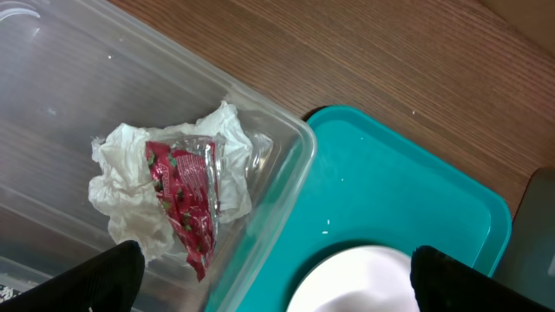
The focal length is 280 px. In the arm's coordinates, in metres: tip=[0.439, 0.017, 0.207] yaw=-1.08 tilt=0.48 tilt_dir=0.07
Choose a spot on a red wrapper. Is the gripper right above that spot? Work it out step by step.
Red wrapper: at (184, 161)
Going straight down, the gripper lands at: (239, 187)
Offset right in the image: about -0.047 m
Offset up in the image: about 0.026 m
Image right, in the arm's axes = (cos(yaw), sin(yaw)) = (cos(-1.08), sin(-1.08)) = (0.471, -0.882)
Image up, in the arm's axes = (-sin(yaw), cos(yaw)) = (0.882, 0.471)
Move = offset right * image right + offset up * image up = -0.047 * (0.471, -0.882) + 0.026 * (0.882, 0.471) = (0.001, 0.054) m
Target = tip + move = (0.439, 0.017) + (0.001, 0.054) = (0.440, 0.071) m
Distance to move = sqrt(0.001^2 + 0.054^2) = 0.054 m
Lined up (within 0.02 m)? 0.054 >= 0.02, so no
